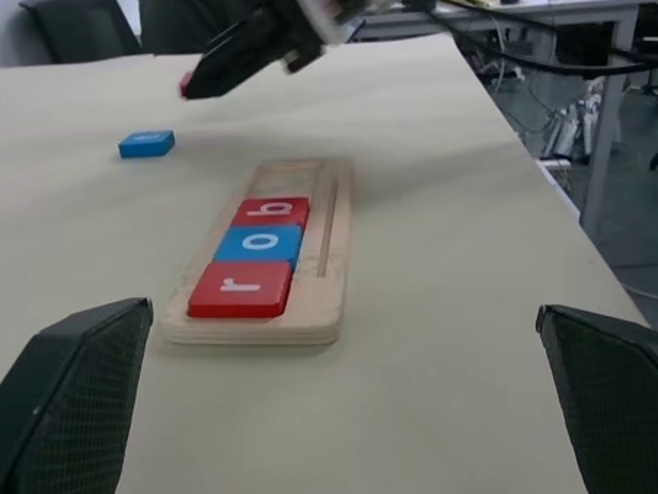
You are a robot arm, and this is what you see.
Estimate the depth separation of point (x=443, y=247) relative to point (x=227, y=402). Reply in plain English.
Relative to the camera, point (x=443, y=247) is deeper than point (x=227, y=402) by 0.076 metres.
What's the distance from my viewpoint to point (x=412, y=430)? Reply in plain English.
The camera is separated from point (x=412, y=430) by 0.142 metres.
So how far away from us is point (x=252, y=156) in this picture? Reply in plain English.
Along the camera's viewing axis, point (x=252, y=156) is 0.337 metres out.
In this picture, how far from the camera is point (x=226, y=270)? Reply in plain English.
Along the camera's viewing axis, point (x=226, y=270) is 0.201 metres out.
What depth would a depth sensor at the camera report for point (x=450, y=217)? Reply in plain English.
From the look of it, point (x=450, y=217) is 0.256 metres from the camera.
